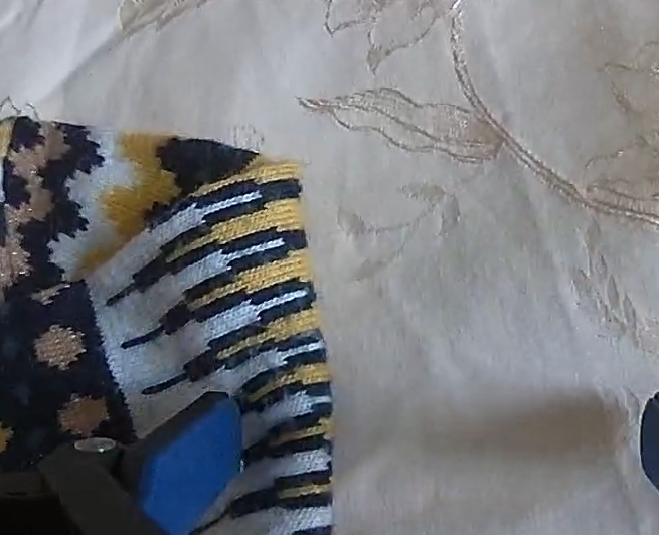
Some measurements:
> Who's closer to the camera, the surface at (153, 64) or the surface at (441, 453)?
The surface at (441, 453).
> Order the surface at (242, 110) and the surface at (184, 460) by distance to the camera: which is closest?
The surface at (184, 460).
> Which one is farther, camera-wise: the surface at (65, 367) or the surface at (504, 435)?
The surface at (65, 367).
